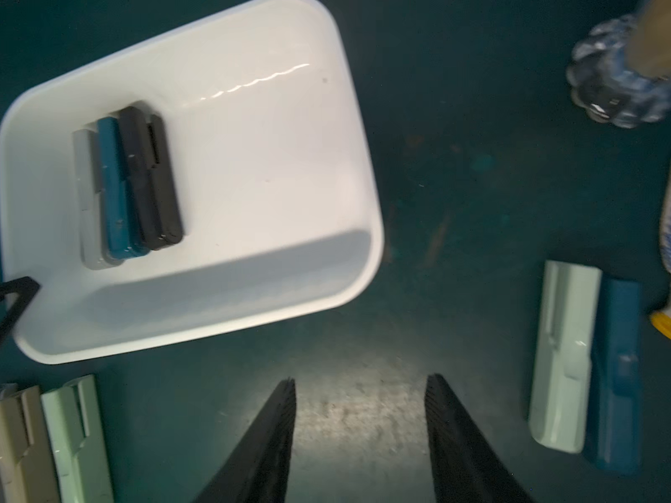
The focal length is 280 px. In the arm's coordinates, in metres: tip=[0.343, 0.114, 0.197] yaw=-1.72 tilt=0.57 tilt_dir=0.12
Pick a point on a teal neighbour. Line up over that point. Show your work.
Teal neighbour: at (617, 374)
Spot straight below the gripper: (384, 317)
Gap right in the picture ≈ 0.176 m
Gap up in the picture ≈ -0.030 m
Picture right, in the arm's axes = (cos(yaw), sin(yaw)) = (cos(-1.72), sin(-1.72)) = (-0.149, -0.989)
Picture up, in the arm's axes = (-sin(yaw), cos(yaw)) = (0.989, -0.149)
Move = gap right × picture right + gap up × picture up = 0.176 × (-0.149, -0.989) + (-0.030) × (0.989, -0.149) = (-0.056, -0.170) m
Goal = tip + move = (0.343, 0.114) + (-0.056, -0.170) = (0.287, -0.056) m
Distance to move = √((-0.056)² + (-0.170)²) = 0.179 m
Lined up before moving (within 0.02 m)? 0.179 ≥ 0.02, so no
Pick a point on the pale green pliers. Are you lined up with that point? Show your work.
Pale green pliers: at (563, 357)
Spot straight below the gripper: (384, 317)
Gap right in the picture ≈ 0.139 m
Gap up in the picture ≈ -0.019 m
Picture right, in the arm's axes = (cos(yaw), sin(yaw)) = (cos(-1.72), sin(-1.72)) = (-0.149, -0.989)
Picture up, in the arm's axes = (-sin(yaw), cos(yaw)) = (0.989, -0.149)
Move = gap right × picture right + gap up × picture up = 0.139 × (-0.149, -0.989) + (-0.019) × (0.989, -0.149) = (-0.040, -0.135) m
Goal = tip + move = (0.343, 0.114) + (-0.040, -0.135) = (0.303, -0.021) m
Distance to move = √((-0.040)² + (-0.135)²) = 0.141 m
Lined up (within 0.02 m)? 0.141 ≥ 0.02, so no
